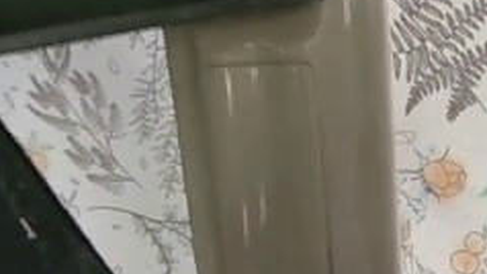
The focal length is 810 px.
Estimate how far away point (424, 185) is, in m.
0.357
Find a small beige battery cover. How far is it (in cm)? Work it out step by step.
Pixel: (281, 95)
Opposite edges: (173, 88), (388, 67)
Size in the image = √((388 − 173)² + (88 − 67)²) = 216 px
Actual size ≈ 4.7 cm
Depth = focal length × actual size / size in the image = 810 × 4.7 / 216 = 17.6 cm
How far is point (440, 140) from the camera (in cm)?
35.4
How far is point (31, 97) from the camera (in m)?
0.385
